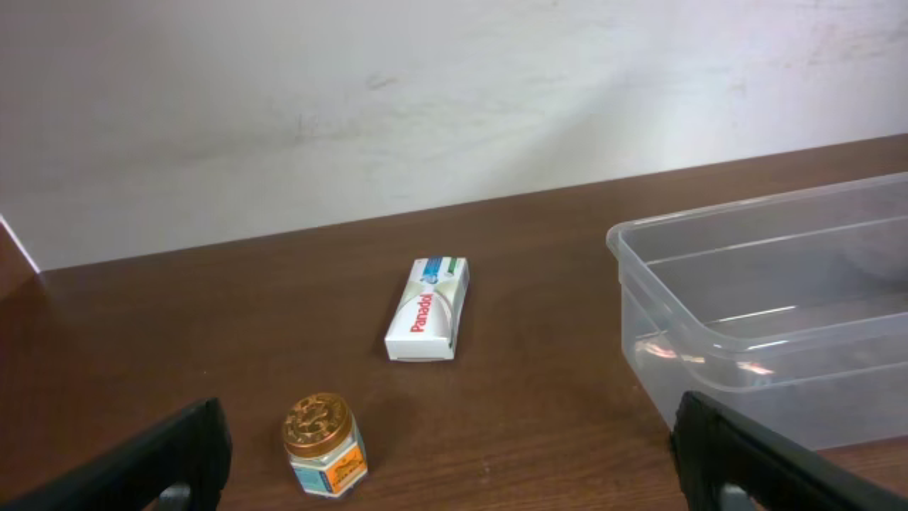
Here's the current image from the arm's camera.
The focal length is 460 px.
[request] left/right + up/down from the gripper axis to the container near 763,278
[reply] Right by 22.9 cm, down by 9.2 cm
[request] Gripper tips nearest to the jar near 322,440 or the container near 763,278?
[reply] jar
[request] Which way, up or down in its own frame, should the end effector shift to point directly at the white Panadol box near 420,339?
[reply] Down
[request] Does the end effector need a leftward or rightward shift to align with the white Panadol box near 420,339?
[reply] left
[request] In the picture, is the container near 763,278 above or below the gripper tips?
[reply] Above
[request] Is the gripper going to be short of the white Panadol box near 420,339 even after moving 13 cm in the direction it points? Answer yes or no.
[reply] Yes
